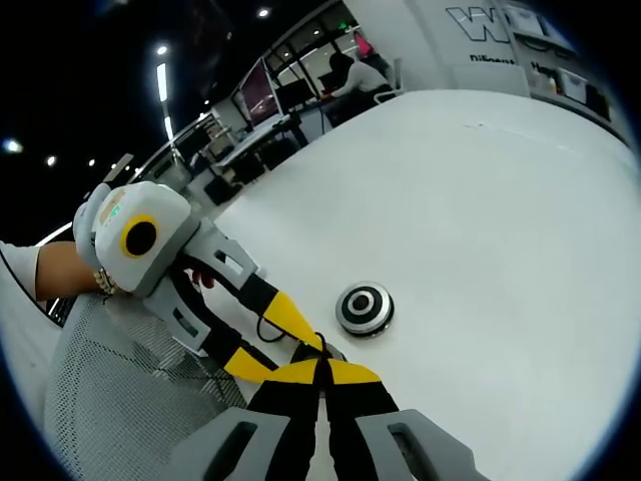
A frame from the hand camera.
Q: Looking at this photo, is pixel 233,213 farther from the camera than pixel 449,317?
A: yes
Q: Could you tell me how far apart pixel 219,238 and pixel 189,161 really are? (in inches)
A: 157.9 in
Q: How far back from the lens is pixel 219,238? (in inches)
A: 5.6 in
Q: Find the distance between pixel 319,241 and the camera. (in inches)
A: 9.8 in
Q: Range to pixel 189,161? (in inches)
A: 116.9 in
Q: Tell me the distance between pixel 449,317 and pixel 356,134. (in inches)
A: 20.2 in
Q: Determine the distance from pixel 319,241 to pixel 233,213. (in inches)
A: 12.1 in
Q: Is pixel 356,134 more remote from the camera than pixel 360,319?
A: yes
